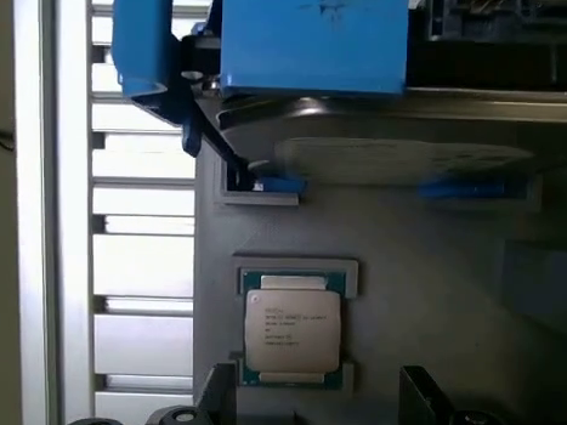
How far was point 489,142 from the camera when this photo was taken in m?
0.097

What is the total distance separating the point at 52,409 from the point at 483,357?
0.208 m

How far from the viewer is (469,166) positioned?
143mm

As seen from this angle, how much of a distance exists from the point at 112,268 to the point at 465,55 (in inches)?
7.69

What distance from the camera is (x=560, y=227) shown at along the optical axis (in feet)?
0.710

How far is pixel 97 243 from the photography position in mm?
225

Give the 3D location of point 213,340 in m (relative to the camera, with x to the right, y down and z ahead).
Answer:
(-0.033, 0.060, 0.218)

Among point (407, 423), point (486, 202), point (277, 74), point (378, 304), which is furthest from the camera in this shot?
point (378, 304)

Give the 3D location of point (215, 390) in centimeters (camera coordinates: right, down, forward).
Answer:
(-1.8, 4.6, 12.2)

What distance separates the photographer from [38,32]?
22.0 centimetres

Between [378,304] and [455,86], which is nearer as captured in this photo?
[455,86]

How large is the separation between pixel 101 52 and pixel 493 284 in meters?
0.212

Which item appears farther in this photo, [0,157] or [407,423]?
[0,157]

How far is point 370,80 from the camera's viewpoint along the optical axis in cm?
6.5

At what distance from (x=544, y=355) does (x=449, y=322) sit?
47mm

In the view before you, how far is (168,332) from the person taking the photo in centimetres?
22.6

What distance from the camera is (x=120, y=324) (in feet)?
0.742
